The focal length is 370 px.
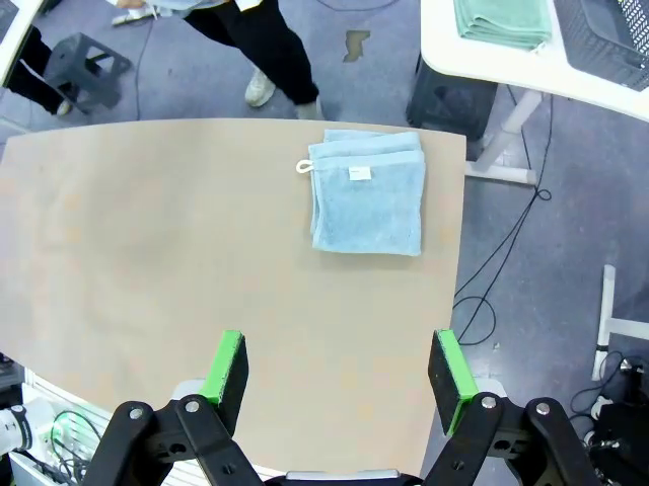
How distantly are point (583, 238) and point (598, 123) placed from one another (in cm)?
59.0

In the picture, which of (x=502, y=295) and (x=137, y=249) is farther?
(x=502, y=295)

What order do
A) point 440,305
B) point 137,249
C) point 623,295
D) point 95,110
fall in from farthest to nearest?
point 95,110, point 623,295, point 137,249, point 440,305

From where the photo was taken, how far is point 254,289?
582 millimetres

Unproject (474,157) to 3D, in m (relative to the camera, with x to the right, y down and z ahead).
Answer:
(0.622, -0.396, 1.432)

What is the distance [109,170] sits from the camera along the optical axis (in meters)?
0.655

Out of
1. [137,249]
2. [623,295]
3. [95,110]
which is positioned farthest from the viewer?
[95,110]

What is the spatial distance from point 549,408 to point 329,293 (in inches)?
18.92

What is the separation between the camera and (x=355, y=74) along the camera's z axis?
1.534m

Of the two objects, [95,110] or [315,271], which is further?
[95,110]

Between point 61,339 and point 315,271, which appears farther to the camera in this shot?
point 61,339

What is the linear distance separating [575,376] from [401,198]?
133.9 centimetres

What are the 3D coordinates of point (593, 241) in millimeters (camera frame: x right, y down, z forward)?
(1154, -42, 1291)

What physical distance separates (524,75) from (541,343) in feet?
3.746

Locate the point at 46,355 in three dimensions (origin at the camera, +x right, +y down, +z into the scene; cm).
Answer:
(-64.9, 24.2, 64.6)

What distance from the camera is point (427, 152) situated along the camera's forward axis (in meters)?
0.563

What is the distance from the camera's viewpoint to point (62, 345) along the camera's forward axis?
639 millimetres

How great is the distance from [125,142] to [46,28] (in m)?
2.907

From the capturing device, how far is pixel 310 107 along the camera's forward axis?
1388 mm

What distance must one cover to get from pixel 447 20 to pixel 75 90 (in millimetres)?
2145

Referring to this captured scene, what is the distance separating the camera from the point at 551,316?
4.254ft

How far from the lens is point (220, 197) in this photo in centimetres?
60.7

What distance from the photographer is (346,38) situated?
1.561 meters
